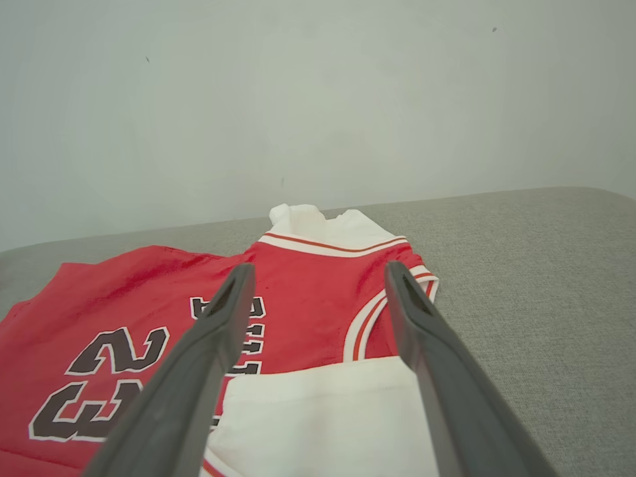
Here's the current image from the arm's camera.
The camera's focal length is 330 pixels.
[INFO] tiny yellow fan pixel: not visible
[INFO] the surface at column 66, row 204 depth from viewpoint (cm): 72.6
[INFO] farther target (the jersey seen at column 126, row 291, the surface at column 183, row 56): surface at column 183, row 56
